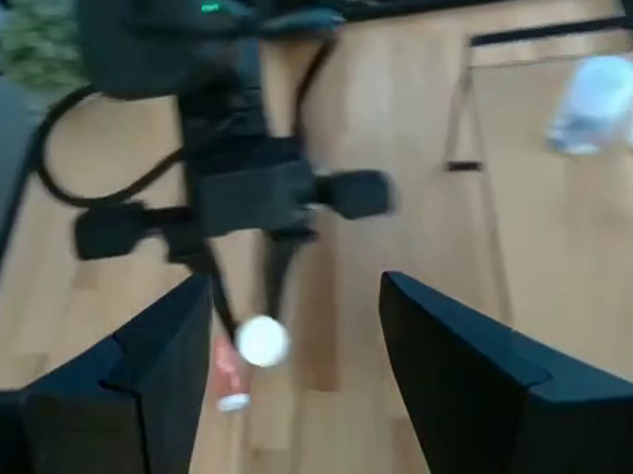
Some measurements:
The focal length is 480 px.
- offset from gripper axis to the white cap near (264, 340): Left by 8 mm; down by 94 mm
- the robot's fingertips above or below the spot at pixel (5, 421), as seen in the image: Above
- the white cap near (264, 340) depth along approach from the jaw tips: 110 mm
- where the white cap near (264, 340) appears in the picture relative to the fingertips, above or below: Below
